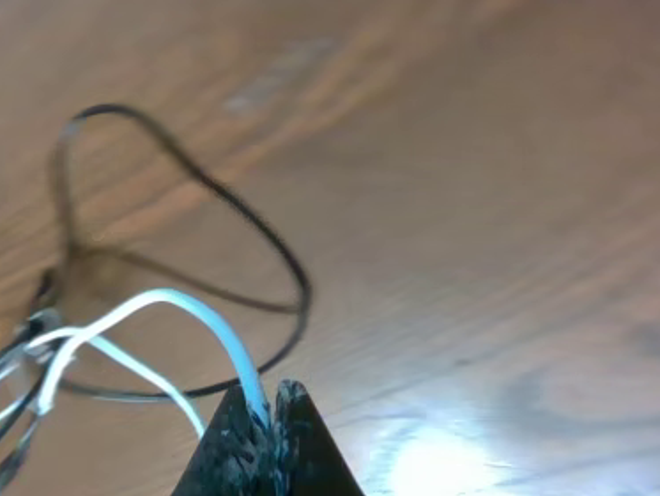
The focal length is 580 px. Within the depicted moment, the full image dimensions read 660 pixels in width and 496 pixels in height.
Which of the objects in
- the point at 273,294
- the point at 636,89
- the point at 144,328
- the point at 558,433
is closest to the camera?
the point at 636,89

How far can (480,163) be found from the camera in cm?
33.6

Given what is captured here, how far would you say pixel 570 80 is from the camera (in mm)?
322

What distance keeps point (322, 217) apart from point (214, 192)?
7.6 centimetres

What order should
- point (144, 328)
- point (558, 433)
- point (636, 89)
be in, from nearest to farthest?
1. point (636, 89)
2. point (558, 433)
3. point (144, 328)

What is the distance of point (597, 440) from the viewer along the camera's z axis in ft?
1.084

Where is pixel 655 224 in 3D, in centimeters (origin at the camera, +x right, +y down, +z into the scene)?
(16.4, -1.3, 31.7)

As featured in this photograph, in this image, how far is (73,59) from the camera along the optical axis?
399 mm

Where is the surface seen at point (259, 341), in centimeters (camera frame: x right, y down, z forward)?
(-4.7, 6.1, 37.6)

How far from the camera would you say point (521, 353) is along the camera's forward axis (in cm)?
33.7

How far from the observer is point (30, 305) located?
422 mm

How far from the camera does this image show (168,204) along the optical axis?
0.386 m

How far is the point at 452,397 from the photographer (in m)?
0.348

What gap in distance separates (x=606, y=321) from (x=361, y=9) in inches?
8.73

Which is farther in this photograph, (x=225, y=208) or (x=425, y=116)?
(x=225, y=208)

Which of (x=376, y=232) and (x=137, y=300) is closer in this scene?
(x=376, y=232)

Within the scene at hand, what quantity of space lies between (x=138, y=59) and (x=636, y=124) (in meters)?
0.306

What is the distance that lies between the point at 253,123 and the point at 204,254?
9.3cm

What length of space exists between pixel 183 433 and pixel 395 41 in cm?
29.2

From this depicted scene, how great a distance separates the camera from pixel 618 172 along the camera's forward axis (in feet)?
1.047

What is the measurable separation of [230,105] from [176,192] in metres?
0.070

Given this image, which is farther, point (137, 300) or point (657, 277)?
point (137, 300)

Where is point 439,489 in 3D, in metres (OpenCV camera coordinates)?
(0.063, 0.142, 0.353)
